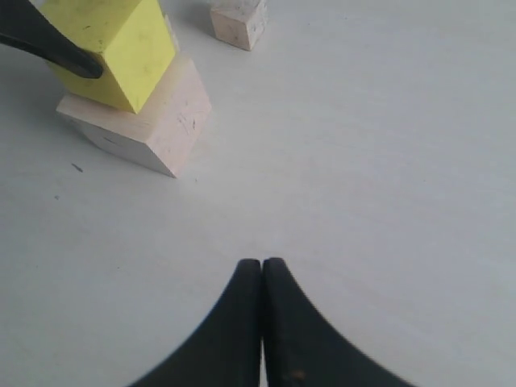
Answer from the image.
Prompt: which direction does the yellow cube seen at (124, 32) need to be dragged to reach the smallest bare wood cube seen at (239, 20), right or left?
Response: right

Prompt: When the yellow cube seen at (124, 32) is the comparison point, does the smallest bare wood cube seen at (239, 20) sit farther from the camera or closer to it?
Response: farther

